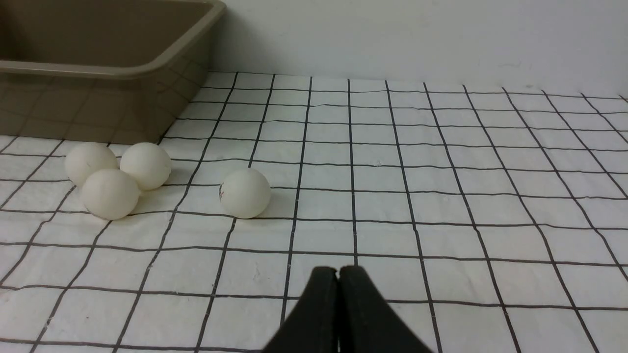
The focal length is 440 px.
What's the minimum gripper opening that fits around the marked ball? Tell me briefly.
1.6 inches, roughly.

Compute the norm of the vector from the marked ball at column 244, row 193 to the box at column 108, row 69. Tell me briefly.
Somewhere around 6.2 inches.

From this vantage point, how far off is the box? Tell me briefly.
Somewhere near 14.5 inches.

